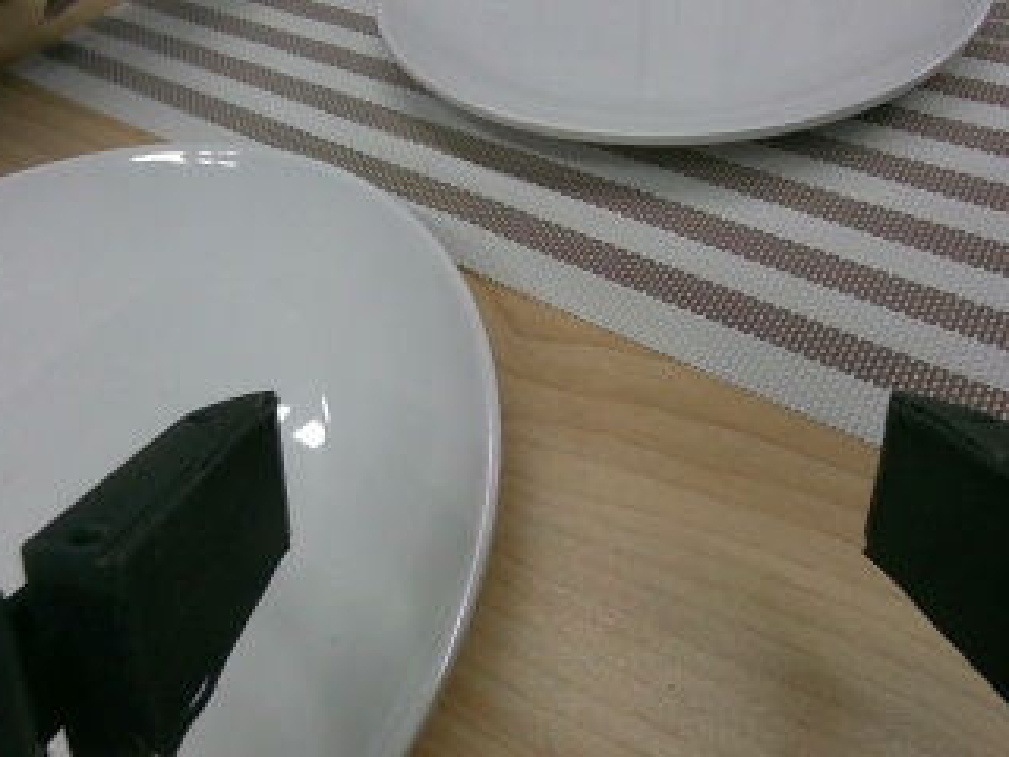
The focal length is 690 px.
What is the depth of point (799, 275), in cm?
17.0
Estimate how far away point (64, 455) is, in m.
0.157
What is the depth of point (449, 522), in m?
0.123
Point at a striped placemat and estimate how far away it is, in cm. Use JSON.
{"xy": [931, 247], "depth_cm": 17.0}
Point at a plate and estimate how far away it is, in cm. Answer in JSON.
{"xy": [619, 70], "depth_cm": 22.1}
